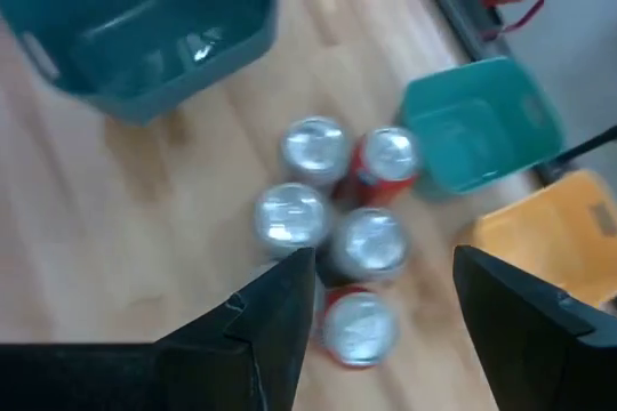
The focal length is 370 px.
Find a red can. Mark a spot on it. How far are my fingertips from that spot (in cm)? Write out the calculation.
Where the fingertips would meet: pixel (394, 267), depth: about 10.9 cm
Red can: pixel (385, 159), depth: about 33.4 cm
Ahead = object depth - fingertip depth = 33.4 - 10.9 = 22.5 cm
Right of the fingertips: about 1.4 cm
Down from the fingertips: about -5.8 cm
Straight-line distance = sqrt(ahead^2 + right^2 + down^2) = sqrt(22.5^2 + 1.4^2 + (-5.8)^2) = 23.3 cm
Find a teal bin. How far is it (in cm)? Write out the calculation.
Pixel: (479, 115)
Opposite edges: (462, 66), (493, 179)
Size in the image = sqrt((493 - 462)^2 + (179 - 66)^2) = 117 px
True size: about 15.6 cm
Depth = focal length * true size / size in the image = 370 * 15.6 / 117 = 49.3 cm
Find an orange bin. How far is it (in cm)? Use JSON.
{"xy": [560, 234], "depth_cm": 50.9}
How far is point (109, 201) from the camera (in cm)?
37.0
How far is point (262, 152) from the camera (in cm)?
43.1
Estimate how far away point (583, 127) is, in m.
1.817
